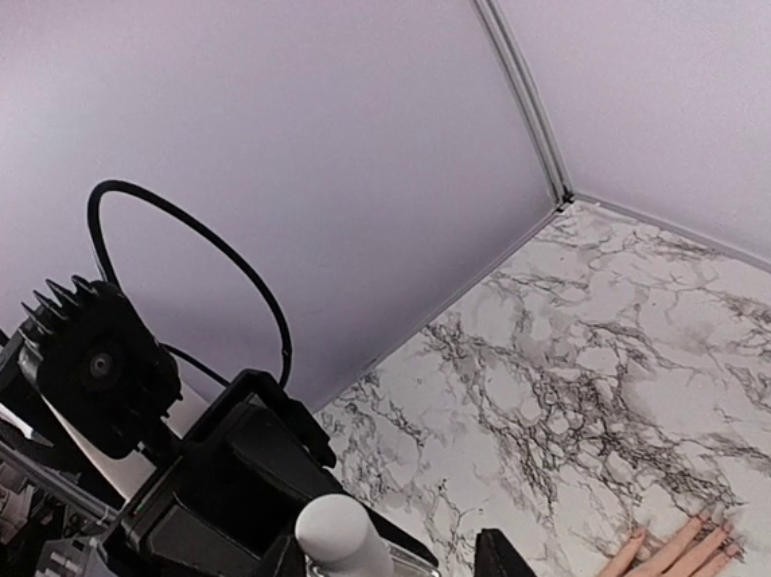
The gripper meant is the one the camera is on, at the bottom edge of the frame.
**Question:** How much left-right adjustment before the fingers are lined up with the smooth white cylindrical cap? No need to be exact.
**Answer:** left by 1 cm

**Question:** the depth at the smooth white cylindrical cap?
(A) 9 cm (B) 34 cm (C) 17 cm (D) 4 cm
**Answer:** (A)

